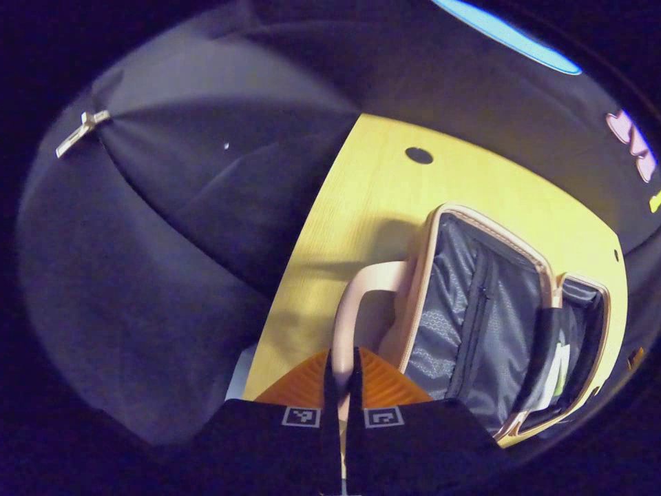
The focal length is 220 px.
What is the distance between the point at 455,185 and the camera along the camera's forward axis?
337 mm

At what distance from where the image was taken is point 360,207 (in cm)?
31.2

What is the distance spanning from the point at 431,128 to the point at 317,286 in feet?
1.53

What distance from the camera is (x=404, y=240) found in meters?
0.29

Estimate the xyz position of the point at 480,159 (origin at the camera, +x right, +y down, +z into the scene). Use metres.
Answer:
(0.331, -0.230, 0.373)

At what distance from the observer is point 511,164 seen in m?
0.37

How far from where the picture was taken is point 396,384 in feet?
0.28

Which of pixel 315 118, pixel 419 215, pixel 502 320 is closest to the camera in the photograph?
pixel 502 320

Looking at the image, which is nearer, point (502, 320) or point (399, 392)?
point (399, 392)

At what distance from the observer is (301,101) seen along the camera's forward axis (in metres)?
0.36

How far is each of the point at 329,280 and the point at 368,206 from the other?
137 mm

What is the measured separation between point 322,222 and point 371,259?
8.9cm

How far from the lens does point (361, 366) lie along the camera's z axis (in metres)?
0.11

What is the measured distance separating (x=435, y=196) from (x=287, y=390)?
0.35m

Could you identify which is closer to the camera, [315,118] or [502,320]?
[502,320]

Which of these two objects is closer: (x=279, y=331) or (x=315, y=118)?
(x=279, y=331)

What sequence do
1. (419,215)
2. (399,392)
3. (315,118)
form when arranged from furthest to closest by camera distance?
1. (315,118)
2. (419,215)
3. (399,392)

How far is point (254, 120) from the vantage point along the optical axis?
35.4 centimetres

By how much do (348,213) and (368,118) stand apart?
327mm

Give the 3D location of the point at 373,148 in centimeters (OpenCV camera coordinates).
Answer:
(8.0, -21.9, 38.0)

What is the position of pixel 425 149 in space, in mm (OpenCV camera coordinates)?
(193, -234, 382)

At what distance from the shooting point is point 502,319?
0.20 meters

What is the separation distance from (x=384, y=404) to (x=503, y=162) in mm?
585
